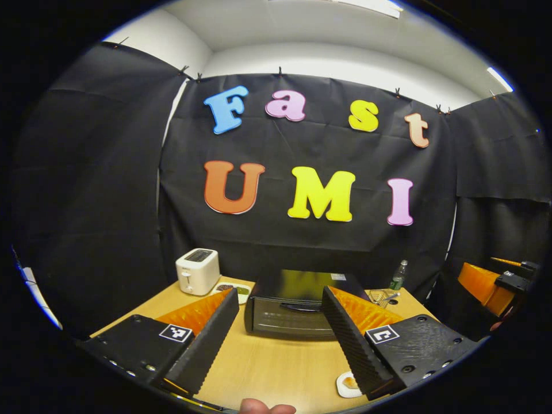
camera range to the oven at x=288, y=308:
356 millimetres
the bottle at x=398, y=275 depth estimate:
577 millimetres
depth at point x=384, y=175:
830 millimetres
distance camera to point x=176, y=276:
847 millimetres
point x=209, y=172 camera depth:
867 millimetres
camera range to point x=248, y=129:
855 millimetres
point x=151, y=182 distance from lens:
752 millimetres
measured depth of point x=425, y=223:
763 millimetres
